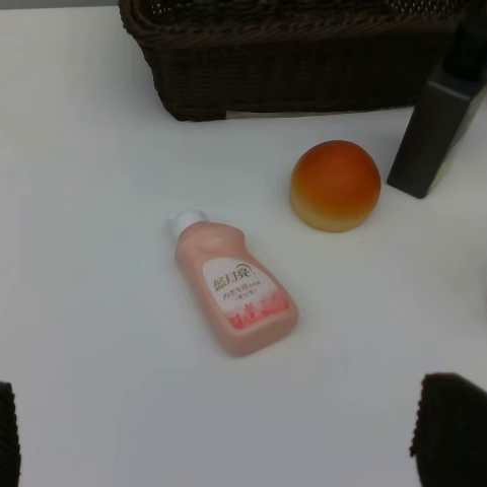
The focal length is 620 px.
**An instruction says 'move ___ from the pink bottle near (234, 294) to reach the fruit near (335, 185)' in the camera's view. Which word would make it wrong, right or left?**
left

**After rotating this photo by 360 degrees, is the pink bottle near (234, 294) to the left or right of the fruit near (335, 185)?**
left

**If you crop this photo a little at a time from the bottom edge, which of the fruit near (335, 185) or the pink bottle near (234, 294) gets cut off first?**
the pink bottle

